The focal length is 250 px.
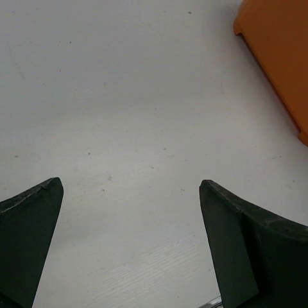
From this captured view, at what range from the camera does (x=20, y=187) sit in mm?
304

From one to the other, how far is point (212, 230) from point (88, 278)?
0.234 meters

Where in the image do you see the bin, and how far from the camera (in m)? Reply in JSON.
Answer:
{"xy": [297, 64], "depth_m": 0.433}

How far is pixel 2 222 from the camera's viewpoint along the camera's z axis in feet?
0.276

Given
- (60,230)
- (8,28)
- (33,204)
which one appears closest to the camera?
(33,204)

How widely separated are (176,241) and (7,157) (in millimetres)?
251

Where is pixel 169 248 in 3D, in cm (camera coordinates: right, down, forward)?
(2.0, 12.9, 34.4)

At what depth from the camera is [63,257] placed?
298mm

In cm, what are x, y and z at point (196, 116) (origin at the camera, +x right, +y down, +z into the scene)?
(6.9, -6.2, 42.5)

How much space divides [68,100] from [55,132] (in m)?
0.053

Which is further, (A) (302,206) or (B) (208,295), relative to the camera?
(A) (302,206)

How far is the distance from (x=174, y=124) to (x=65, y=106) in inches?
6.69

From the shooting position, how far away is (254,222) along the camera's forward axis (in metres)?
0.084

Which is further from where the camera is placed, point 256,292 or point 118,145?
point 118,145

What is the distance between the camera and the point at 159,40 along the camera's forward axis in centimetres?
44.8

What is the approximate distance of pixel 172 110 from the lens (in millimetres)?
413

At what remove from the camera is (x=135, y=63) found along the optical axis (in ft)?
1.365

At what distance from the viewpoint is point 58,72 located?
36.6 centimetres
